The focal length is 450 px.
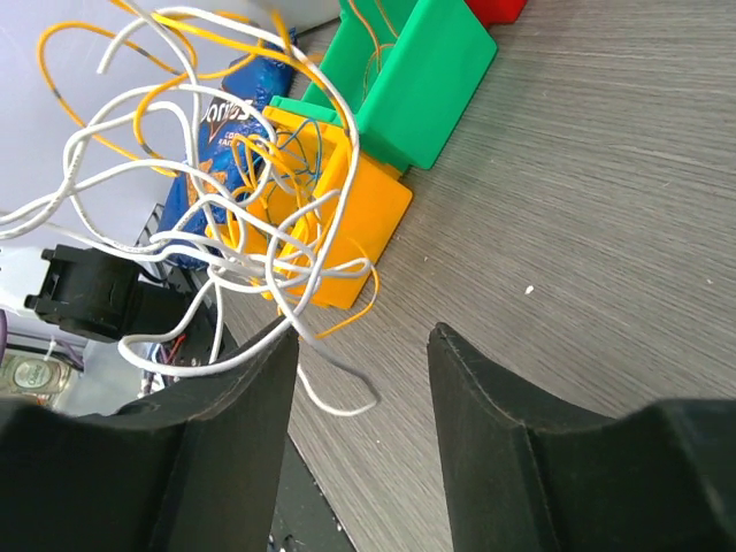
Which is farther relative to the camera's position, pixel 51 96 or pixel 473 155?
pixel 51 96

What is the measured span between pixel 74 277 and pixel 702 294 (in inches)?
18.76

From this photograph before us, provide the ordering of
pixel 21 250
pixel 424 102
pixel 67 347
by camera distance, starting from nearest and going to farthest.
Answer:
pixel 424 102, pixel 21 250, pixel 67 347

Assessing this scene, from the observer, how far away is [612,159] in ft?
0.791

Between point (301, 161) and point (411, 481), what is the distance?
27.5 cm

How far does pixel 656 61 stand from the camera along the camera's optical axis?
24.1 centimetres

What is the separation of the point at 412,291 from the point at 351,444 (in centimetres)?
11.1

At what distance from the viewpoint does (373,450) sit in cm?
28.9

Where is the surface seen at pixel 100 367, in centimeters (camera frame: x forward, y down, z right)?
(68.7, 14.1, -41.4)

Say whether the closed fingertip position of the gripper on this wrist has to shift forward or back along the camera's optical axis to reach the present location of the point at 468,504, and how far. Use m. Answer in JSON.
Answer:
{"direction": "back", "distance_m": 0.062}

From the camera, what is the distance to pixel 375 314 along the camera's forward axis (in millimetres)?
326

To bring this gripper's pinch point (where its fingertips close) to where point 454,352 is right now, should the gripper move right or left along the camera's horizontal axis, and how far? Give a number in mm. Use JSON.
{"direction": "right", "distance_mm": 24}

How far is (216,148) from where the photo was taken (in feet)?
1.835

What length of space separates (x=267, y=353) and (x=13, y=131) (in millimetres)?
717

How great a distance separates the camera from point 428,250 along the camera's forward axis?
0.312m

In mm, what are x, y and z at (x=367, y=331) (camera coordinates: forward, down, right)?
(326, 41, -2)

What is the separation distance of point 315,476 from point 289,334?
22.3 centimetres

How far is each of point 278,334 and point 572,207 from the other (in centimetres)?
19.2

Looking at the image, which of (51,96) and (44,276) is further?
(51,96)

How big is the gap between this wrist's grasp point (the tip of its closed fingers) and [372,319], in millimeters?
179

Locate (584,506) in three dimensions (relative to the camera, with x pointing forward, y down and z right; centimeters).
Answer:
(4.9, 2.5, 2.3)

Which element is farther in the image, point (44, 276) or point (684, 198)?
point (44, 276)

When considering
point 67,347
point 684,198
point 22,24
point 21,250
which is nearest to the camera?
point 684,198

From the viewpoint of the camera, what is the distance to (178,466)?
57mm

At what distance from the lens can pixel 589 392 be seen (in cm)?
21.3

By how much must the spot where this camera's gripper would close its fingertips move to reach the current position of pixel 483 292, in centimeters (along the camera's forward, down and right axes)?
(12.1, -0.8, 7.1)

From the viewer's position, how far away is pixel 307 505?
31.2cm
